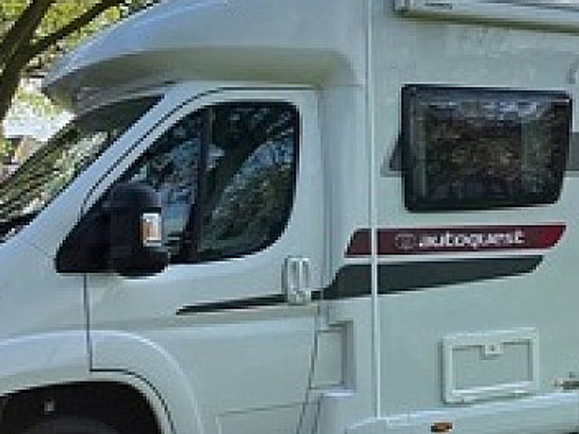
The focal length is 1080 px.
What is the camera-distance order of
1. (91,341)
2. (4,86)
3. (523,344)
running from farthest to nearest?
(4,86)
(523,344)
(91,341)

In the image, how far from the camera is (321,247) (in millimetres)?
5386

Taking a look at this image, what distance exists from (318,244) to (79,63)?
160cm

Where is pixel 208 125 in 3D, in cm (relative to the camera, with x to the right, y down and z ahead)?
(-38, -43, 525)

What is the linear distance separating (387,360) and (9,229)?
6.27ft

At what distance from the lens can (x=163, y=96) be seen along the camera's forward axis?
5.24m

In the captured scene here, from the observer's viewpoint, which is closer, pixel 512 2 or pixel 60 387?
pixel 60 387

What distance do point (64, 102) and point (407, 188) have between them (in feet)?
7.22

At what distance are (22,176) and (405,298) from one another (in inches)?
81.0

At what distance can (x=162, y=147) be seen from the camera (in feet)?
16.9

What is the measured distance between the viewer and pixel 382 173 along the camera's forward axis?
5477 millimetres

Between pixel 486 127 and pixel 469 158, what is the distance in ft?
0.70

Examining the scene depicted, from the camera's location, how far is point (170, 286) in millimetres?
5028

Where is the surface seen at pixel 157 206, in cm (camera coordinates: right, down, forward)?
(-58, -5, 483)

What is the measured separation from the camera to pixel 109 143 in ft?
17.0

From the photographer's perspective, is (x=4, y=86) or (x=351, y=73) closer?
(x=351, y=73)

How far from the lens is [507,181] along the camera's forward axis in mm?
5848

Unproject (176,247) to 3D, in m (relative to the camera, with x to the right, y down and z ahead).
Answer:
(-0.52, 0.14, 5.12)

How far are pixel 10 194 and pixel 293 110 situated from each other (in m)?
1.47

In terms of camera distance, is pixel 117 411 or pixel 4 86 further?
pixel 4 86

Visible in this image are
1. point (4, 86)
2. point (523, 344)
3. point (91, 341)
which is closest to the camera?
point (91, 341)

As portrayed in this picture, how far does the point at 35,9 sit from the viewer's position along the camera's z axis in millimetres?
16211

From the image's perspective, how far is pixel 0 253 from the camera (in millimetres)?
4861
